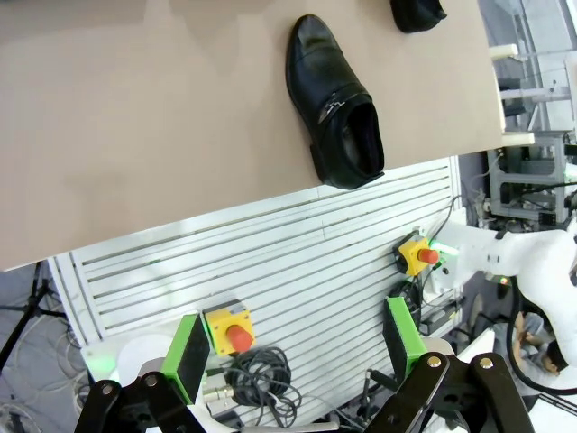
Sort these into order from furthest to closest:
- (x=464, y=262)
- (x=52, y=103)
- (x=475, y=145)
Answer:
(x=464, y=262) > (x=475, y=145) > (x=52, y=103)

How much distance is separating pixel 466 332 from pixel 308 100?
2577 mm

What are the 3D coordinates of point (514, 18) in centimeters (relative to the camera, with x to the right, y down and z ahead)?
(283.6, -258.9, 285.0)

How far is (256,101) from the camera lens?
0.44 m

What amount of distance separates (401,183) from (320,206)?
0.25 meters

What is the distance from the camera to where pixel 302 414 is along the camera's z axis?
734 mm

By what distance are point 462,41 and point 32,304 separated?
4.533ft

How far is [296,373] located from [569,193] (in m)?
2.33

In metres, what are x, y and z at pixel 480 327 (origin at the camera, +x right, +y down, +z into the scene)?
(1.689, 0.929, 2.470)

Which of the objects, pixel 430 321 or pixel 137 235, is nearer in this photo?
pixel 137 235

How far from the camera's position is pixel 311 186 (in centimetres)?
50.0

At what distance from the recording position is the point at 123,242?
1.639 ft

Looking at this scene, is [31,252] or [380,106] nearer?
[31,252]

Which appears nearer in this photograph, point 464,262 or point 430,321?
point 464,262

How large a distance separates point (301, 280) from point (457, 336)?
223.1 centimetres

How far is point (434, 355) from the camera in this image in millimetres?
95

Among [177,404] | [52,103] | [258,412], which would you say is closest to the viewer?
[177,404]

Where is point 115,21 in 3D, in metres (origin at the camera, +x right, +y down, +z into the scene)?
(-0.227, -0.261, 0.324)

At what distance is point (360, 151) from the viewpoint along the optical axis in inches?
18.04

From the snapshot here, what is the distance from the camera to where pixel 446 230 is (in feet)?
2.79

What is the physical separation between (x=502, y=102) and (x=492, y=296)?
70.28 inches

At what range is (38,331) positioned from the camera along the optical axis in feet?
3.36

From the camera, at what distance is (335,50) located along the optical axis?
0.44 meters
